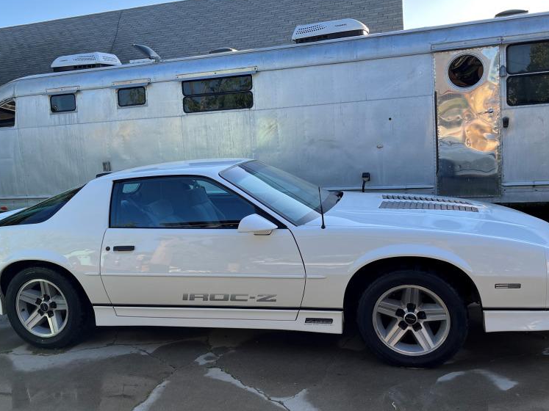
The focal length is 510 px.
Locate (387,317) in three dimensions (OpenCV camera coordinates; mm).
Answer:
(802, 797, 3749)

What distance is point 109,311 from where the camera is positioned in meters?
4.07

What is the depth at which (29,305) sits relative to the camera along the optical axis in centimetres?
428

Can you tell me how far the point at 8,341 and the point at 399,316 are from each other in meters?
3.43

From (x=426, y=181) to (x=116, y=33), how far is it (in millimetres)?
11331

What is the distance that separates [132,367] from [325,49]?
5.16 meters

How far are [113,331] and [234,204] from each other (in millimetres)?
1813

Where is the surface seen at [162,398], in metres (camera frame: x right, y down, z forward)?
(-0.76, 1.30, 3.44)

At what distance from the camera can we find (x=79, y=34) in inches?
601

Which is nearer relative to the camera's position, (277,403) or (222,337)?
(277,403)

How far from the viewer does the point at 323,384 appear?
11.6 ft

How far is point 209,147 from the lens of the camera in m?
7.78

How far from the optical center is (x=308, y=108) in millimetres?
7385

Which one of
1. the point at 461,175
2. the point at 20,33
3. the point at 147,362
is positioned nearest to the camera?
the point at 147,362

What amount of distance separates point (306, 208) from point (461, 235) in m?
1.16

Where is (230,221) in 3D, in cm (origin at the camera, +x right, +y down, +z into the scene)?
(-33, 12, 386)

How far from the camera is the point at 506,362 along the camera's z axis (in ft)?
12.2

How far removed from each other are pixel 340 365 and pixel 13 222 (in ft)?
9.73

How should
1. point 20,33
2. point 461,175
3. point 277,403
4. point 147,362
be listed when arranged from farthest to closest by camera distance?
point 20,33 → point 461,175 → point 147,362 → point 277,403

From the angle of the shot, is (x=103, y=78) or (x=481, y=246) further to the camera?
(x=103, y=78)

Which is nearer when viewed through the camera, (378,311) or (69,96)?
(378,311)

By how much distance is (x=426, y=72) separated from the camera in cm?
696

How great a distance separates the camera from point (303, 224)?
378 centimetres
